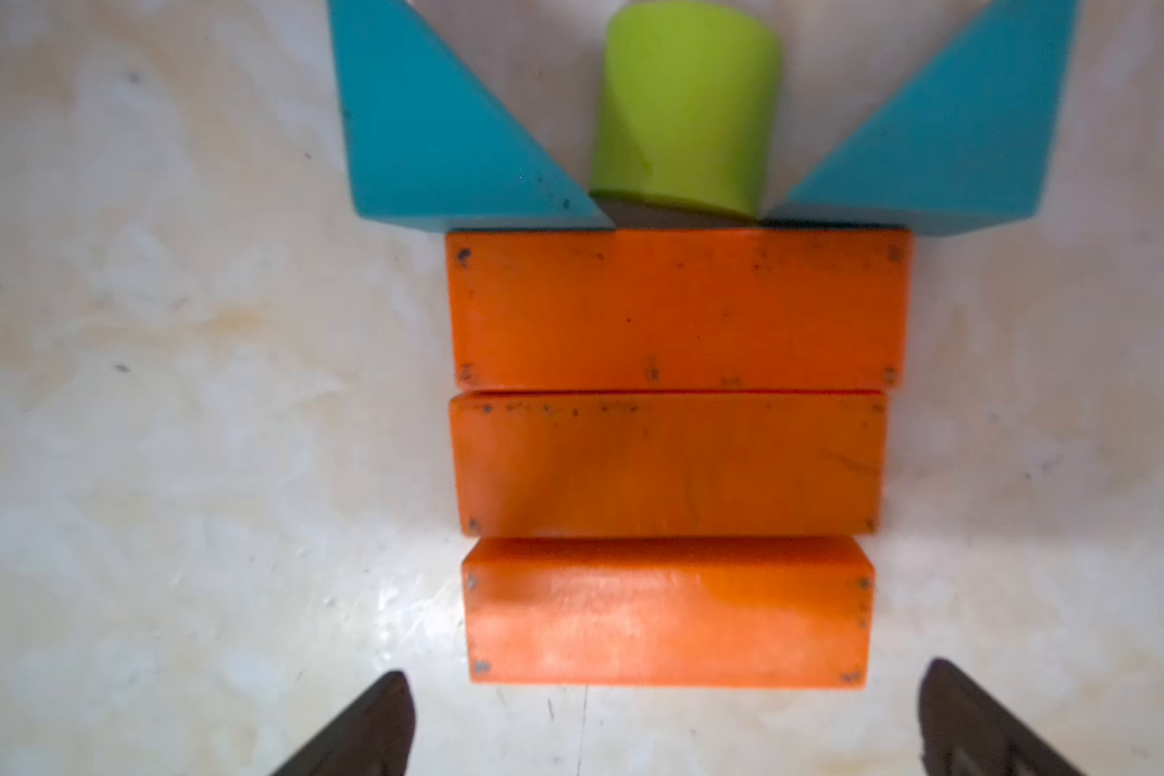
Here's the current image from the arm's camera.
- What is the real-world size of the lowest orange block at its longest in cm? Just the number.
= 9
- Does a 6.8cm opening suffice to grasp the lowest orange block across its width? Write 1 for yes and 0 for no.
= 1
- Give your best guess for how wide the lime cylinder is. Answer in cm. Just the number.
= 3
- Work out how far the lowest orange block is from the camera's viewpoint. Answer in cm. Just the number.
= 11
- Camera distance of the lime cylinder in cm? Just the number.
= 9
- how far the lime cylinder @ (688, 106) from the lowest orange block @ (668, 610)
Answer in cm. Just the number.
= 9
